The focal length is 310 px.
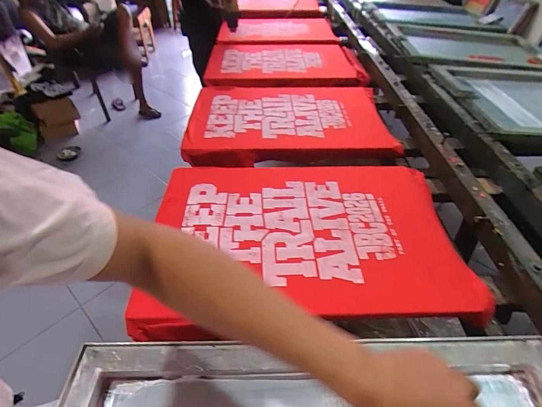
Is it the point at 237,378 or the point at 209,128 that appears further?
the point at 209,128

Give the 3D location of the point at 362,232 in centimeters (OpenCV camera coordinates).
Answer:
(18.8, 5.9, 64.2)

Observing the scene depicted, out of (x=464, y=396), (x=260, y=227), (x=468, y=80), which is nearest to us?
(x=464, y=396)

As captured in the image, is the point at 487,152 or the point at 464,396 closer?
the point at 464,396

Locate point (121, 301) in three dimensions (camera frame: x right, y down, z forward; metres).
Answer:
(-0.741, 0.484, 1.543)

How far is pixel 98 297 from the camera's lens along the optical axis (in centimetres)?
152.5

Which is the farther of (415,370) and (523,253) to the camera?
(523,253)

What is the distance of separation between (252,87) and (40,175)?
0.996 meters

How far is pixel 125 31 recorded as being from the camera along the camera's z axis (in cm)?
230.1

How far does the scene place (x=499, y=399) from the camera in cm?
41.9

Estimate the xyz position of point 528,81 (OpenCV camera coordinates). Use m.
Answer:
(0.939, -0.446, 1.136)

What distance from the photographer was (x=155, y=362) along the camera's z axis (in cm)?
42.9

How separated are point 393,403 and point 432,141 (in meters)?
0.722

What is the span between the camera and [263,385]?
0.434 metres

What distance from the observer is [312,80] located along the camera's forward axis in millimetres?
1160

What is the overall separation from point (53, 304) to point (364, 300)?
1.534 meters

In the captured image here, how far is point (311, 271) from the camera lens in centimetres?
57.5

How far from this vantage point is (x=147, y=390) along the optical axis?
0.429 m

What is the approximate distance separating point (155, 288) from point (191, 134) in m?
0.688

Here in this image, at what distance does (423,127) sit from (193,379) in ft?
2.762

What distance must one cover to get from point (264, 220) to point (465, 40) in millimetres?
1427

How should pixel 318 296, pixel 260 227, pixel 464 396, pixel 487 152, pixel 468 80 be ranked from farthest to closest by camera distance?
pixel 468 80, pixel 487 152, pixel 260 227, pixel 318 296, pixel 464 396

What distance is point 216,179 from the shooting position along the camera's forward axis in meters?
0.753
